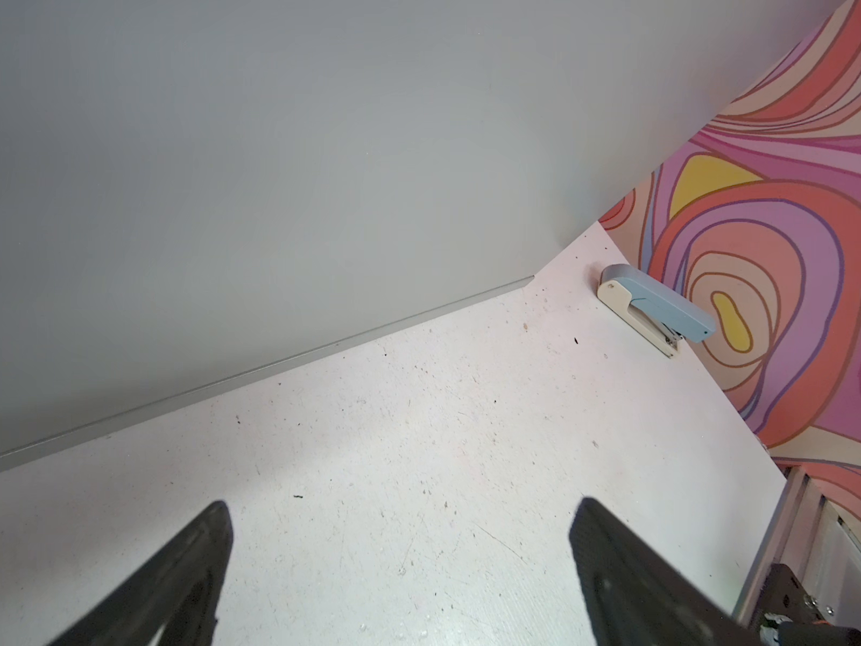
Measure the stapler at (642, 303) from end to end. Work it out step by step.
Actual size: about 15.1 cm
Opposite edges: (601, 276), (698, 341)
Size in pixels = sqrt((698 - 601)^2 + (341 - 276)^2) = 117 px
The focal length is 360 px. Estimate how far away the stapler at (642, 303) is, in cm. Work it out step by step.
Distance = focal length * actual size / size in pixels = 360 * 15.1 / 117 = 46.5 cm
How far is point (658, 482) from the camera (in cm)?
39.6
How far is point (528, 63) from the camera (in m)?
0.132
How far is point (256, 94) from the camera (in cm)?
9.4
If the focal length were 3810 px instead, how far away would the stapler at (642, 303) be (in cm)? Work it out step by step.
Distance = focal length * actual size / size in pixels = 3810 * 15.1 / 117 = 491.7 cm
